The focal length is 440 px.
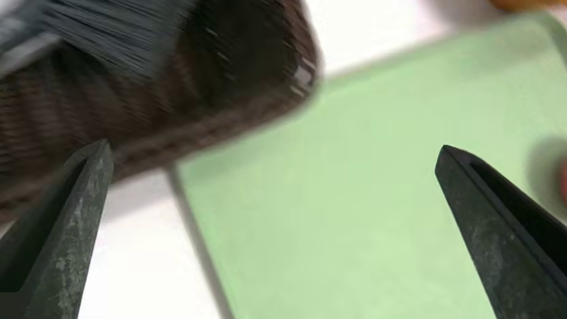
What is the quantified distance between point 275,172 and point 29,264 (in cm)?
26.8

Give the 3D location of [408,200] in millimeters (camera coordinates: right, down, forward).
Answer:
(101, 34, 370)

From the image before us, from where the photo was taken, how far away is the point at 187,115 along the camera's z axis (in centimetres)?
31.6

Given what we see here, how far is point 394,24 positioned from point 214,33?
17.1 cm

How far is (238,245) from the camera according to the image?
1.063ft

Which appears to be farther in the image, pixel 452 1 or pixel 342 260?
pixel 452 1

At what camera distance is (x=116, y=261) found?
0.30 m

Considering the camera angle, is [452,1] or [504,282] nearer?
[504,282]

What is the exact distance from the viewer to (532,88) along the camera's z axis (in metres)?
0.42

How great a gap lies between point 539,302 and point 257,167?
0.865 ft

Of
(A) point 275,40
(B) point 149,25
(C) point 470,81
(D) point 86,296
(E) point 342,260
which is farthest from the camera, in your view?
(C) point 470,81

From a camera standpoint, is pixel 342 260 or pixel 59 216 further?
pixel 342 260

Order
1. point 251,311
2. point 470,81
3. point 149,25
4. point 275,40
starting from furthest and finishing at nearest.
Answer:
point 470,81 > point 251,311 > point 275,40 > point 149,25

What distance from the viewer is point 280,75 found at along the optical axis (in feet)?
0.84

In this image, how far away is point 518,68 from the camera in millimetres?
425

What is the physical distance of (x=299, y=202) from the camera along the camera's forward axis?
344mm

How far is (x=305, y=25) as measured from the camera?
0.832ft

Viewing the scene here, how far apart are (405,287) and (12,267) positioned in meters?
0.33

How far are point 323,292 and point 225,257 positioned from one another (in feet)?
0.26

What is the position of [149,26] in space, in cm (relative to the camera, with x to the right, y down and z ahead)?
(-7.0, -6.9, 22.6)

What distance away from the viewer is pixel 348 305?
0.34 metres

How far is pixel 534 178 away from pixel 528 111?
6.0 centimetres

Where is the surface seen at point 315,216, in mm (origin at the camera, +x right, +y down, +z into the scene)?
(24, 44, 345)
